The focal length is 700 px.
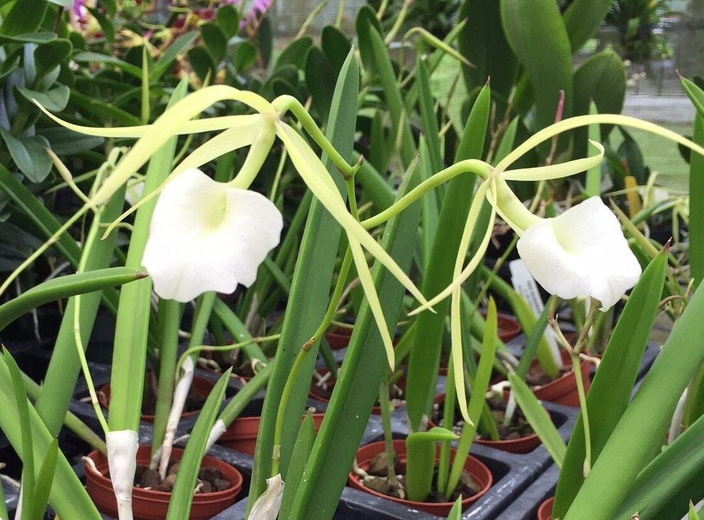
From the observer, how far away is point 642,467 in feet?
1.22

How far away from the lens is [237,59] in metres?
1.05

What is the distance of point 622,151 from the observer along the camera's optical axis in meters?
1.20

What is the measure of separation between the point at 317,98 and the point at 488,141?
33 centimetres

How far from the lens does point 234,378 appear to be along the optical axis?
808 mm

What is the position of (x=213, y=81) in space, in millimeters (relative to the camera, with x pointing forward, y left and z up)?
(1078, 212, 273)

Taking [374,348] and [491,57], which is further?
[491,57]

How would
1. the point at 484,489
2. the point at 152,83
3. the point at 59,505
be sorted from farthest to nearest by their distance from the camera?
1. the point at 152,83
2. the point at 484,489
3. the point at 59,505

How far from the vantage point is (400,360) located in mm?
734

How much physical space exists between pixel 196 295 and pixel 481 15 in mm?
904

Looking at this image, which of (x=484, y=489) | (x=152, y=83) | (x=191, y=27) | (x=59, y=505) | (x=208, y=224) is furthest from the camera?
(x=191, y=27)

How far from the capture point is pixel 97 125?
921mm

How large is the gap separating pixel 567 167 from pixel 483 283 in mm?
738

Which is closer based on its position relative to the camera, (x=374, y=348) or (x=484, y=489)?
(x=374, y=348)

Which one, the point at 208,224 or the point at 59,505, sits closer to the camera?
the point at 208,224

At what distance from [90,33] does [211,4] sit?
24 centimetres

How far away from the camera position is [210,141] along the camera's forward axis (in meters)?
0.29

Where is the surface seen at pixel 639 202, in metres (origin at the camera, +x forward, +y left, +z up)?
(1.06, -0.44, 0.09)

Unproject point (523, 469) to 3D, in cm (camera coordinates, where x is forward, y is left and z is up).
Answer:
(61, -15, -18)

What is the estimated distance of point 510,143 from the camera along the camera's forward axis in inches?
28.2

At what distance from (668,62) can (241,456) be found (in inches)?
47.3

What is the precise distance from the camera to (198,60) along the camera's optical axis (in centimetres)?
103

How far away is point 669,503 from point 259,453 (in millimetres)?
236
